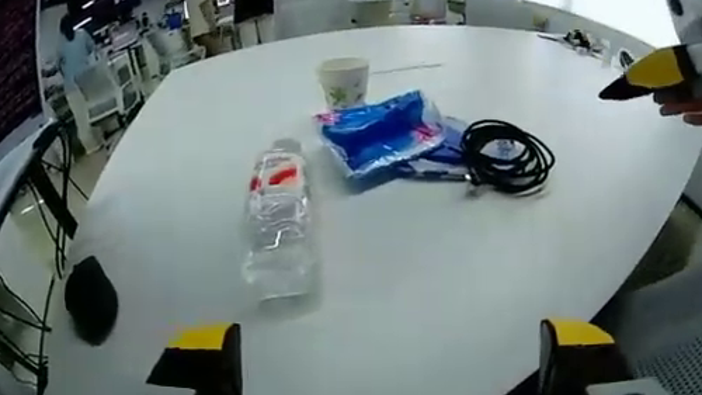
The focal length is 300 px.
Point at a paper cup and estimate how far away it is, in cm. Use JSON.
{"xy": [343, 83], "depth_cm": 36.8}
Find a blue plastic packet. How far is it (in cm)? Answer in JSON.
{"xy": [385, 135], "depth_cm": 32.2}
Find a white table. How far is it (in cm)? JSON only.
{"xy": [493, 253], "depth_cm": 23.7}
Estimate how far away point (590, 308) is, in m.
0.189
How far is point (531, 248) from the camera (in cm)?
24.0
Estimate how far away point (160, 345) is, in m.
0.155
